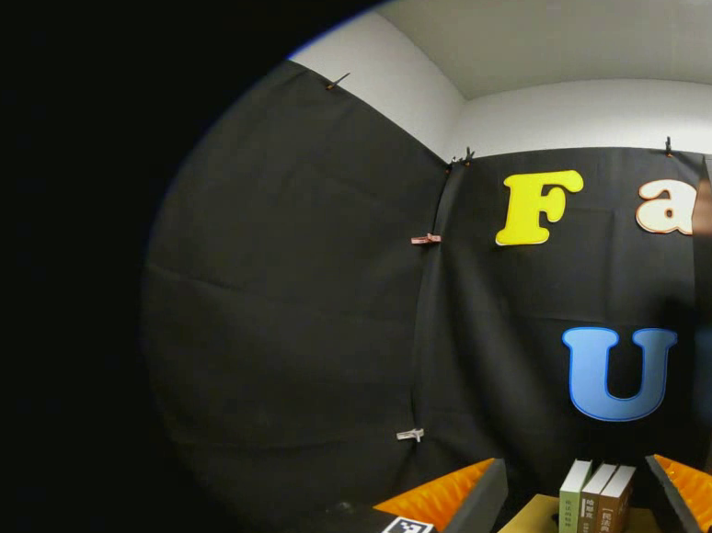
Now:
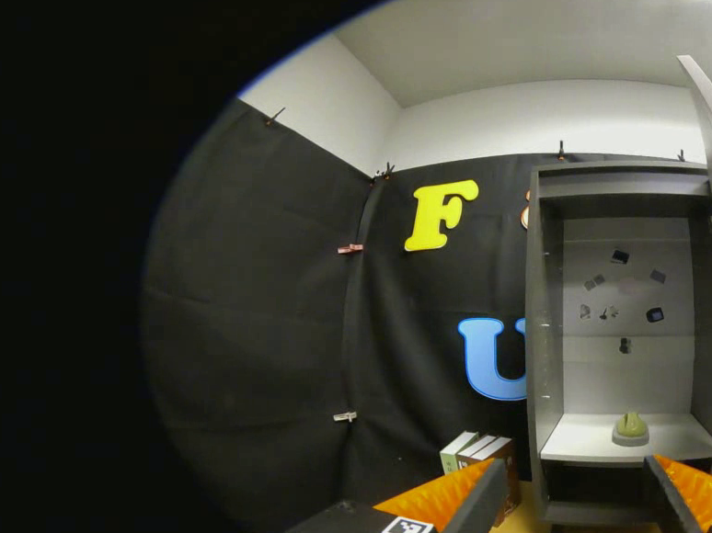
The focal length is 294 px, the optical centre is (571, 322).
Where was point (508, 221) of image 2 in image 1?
[621, 218]
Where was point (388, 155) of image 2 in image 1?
[464, 142]
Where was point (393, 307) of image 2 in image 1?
[479, 309]
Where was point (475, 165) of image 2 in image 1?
[574, 156]
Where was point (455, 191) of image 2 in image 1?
[556, 181]
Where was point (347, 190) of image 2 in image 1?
[421, 173]
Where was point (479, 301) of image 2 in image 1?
[588, 308]
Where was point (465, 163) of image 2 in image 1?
[563, 152]
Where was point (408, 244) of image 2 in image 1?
[501, 238]
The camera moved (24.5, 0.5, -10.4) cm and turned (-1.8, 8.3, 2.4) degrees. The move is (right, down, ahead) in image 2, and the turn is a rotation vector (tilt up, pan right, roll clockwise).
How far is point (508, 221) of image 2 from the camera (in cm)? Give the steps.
Same point in image 1: (621, 218)
Lens distortion: too large to triangulate
Depth by eye ≈ 99.6 cm
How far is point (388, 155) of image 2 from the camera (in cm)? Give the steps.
Same point in image 1: (464, 142)
Lens distortion: too large to triangulate
Depth by eye ≈ 104.4 cm
